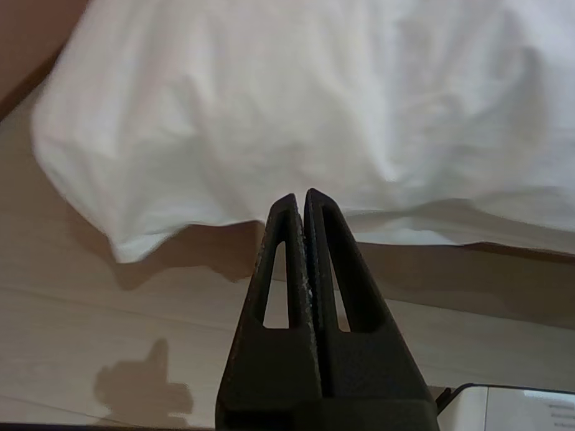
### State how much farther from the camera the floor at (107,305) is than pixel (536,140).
approx. 41.2 cm

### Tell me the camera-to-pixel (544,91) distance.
approx. 36.0 cm

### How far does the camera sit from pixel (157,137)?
approx. 42.6 cm

